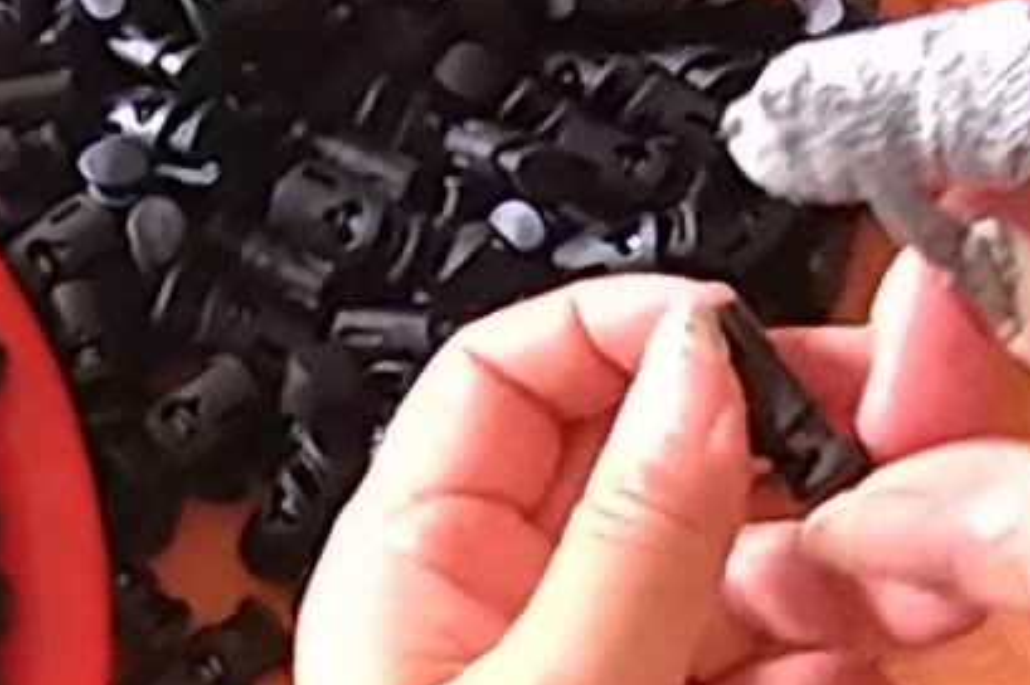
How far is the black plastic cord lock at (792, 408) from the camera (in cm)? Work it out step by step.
Opposite edges: (718, 311), (857, 485)
Actual size ≈ 2.9 cm
Size in pixels = sqrt((857 - 718)^2 + (485 - 311)^2) = 223 px
Focal length ≈ 1740 px
Distance from the camera = focal length * actual size / size in pixels = 1740 * 2.9 / 223 = 22.6 cm
